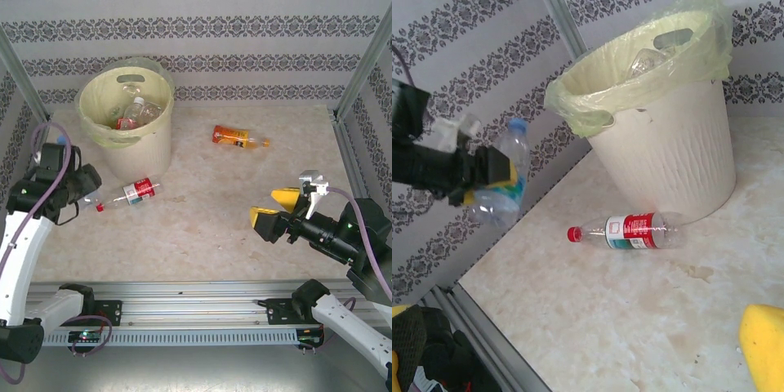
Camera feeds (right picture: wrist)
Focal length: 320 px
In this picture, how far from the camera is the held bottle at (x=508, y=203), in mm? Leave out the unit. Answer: 498
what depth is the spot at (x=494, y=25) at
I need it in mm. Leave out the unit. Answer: 796
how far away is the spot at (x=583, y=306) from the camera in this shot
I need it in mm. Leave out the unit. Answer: 563
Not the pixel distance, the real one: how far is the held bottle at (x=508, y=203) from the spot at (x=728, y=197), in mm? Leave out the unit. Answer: 392
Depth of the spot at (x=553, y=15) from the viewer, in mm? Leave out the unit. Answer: 887
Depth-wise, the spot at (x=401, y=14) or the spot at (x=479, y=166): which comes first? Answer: spot at (x=479, y=166)
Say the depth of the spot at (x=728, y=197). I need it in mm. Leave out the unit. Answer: 593
